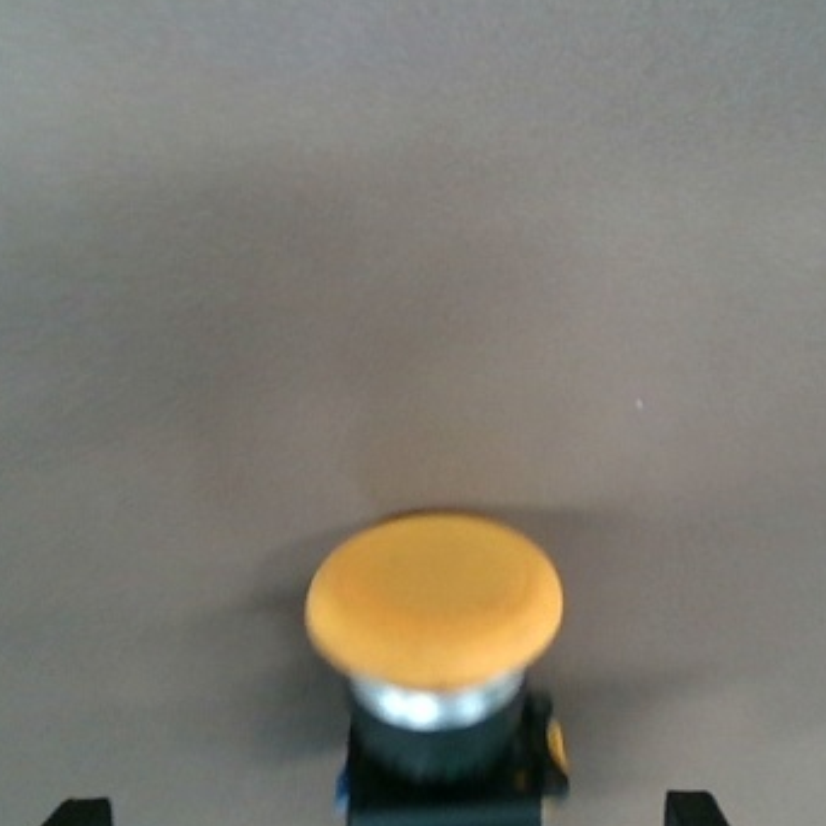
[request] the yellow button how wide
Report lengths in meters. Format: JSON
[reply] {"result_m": 0.038}
